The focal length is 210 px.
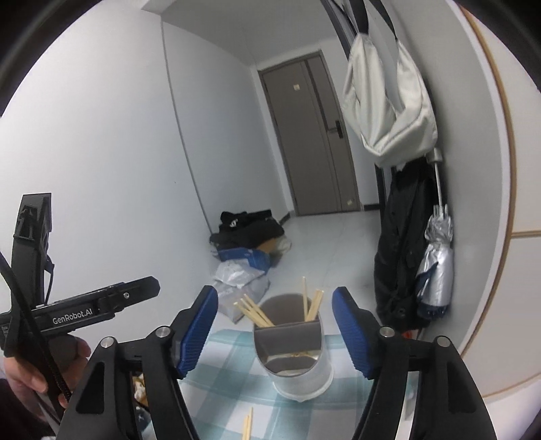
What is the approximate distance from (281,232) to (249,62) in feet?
7.413

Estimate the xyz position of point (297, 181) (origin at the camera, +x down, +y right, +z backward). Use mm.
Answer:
(-689, 259, -2561)

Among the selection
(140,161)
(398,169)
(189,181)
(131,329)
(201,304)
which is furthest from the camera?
(189,181)

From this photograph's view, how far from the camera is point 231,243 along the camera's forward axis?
1359 mm

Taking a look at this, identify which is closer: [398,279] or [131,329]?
[398,279]

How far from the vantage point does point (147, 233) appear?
1.006m

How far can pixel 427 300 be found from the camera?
1.023ft

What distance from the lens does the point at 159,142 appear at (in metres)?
1.065

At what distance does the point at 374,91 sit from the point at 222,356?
673 mm

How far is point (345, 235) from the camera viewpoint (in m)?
1.861

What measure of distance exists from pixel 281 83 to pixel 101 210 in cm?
234.6

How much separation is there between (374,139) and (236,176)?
159.5cm

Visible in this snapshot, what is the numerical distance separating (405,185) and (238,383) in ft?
1.752

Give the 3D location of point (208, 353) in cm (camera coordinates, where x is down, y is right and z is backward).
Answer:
(29.2, -16.8, -43.8)

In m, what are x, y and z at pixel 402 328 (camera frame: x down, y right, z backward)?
(0.235, 0.319, -0.419)

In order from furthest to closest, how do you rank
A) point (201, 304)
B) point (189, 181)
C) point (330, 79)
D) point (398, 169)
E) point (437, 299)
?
point (330, 79)
point (189, 181)
point (398, 169)
point (437, 299)
point (201, 304)

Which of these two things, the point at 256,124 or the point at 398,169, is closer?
the point at 398,169

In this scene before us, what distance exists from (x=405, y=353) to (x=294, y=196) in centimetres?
267.5

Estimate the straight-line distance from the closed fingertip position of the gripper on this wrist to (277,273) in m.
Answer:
1.441

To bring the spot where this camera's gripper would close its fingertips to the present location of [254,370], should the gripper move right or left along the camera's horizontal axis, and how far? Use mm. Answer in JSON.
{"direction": "left", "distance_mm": 49}

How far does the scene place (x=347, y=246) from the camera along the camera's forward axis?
165.7cm

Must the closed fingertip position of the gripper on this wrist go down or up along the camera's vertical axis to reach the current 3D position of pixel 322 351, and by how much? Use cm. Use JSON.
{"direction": "down", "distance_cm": 13.0}

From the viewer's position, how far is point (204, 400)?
30.7cm

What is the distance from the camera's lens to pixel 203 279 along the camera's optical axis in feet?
4.454

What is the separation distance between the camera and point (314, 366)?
0.250 m

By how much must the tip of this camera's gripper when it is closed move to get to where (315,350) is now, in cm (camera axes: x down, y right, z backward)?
(13.4, 5.7, -14.3)

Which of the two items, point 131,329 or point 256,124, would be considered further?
point 256,124
